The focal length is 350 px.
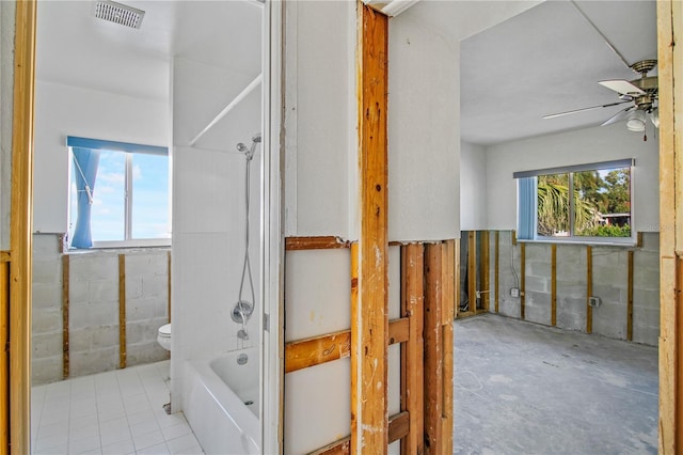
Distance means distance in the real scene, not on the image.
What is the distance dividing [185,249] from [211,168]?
656 millimetres

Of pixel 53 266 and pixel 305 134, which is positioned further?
pixel 53 266

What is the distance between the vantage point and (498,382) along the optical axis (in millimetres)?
3178

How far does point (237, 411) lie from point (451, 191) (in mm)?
1584

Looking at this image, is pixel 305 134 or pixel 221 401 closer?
pixel 305 134

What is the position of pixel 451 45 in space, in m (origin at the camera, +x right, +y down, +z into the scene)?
(0.54, -0.89, 1.70)

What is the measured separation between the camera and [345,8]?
4.51 ft

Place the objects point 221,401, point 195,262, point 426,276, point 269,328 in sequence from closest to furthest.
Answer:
point 269,328 < point 426,276 < point 221,401 < point 195,262

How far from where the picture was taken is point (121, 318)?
3279mm

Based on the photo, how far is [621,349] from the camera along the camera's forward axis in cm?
398

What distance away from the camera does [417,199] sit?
155 centimetres

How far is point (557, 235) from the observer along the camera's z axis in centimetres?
512

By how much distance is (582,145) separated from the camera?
4.62m

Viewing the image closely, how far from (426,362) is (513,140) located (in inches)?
187

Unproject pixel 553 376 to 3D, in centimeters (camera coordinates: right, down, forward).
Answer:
(202, 142, 332)

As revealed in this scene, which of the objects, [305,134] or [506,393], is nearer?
[305,134]

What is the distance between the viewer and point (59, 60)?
2699 mm

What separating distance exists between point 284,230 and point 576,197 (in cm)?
513

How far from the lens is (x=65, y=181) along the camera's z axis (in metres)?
3.17

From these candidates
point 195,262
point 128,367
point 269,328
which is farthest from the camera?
point 128,367

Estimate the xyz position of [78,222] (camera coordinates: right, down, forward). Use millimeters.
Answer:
(-2449, -45, 3242)

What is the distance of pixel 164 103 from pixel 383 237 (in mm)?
3250

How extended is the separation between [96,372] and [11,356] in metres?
2.97
